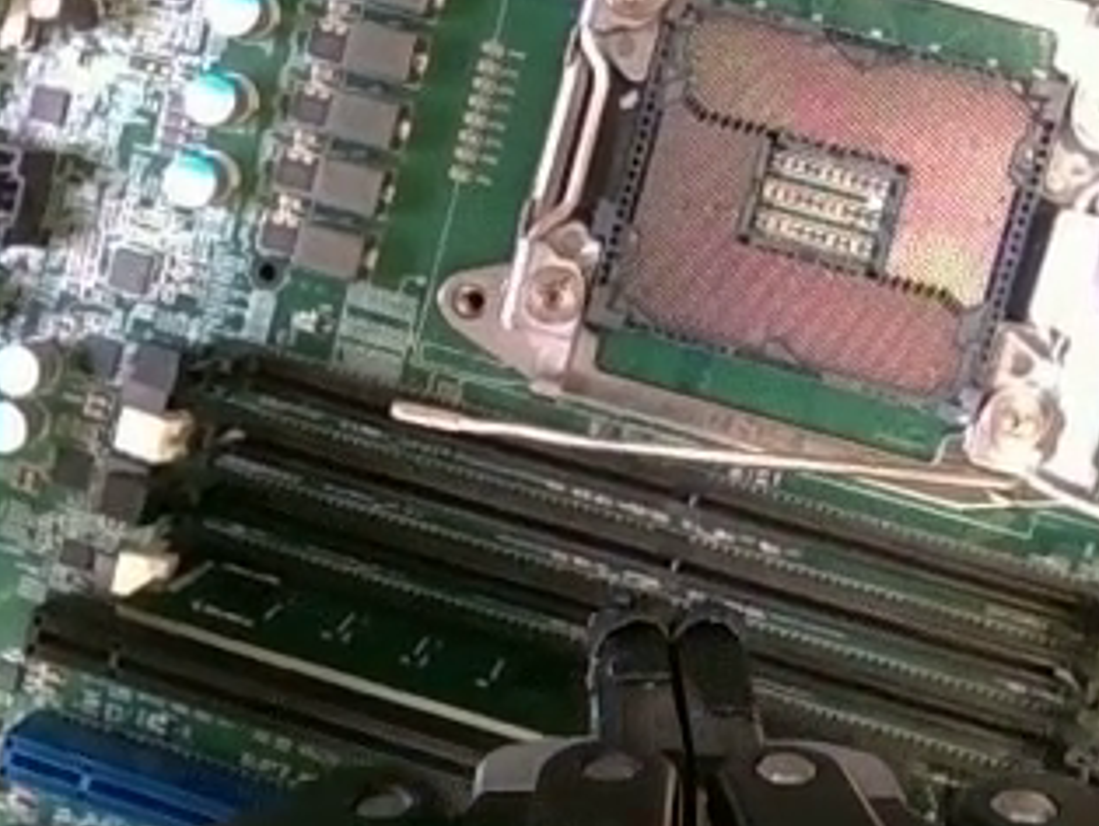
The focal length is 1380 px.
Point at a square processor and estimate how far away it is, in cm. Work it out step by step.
Pixel: (824, 197)
Edge pixels: (625, 155), (1018, 256)
Apparent span = sqrt((1018 - 625)^2 + (256 - 155)^2) = 406 px
True span: about 5.9 cm
Depth = focal length * true span / apparent span = 1380 * 5.9 / 406 = 20.1 cm
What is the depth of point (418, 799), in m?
0.102
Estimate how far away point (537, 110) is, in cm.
20.8
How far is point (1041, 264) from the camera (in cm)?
19.9
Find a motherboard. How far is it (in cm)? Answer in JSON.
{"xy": [589, 1], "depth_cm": 20.1}
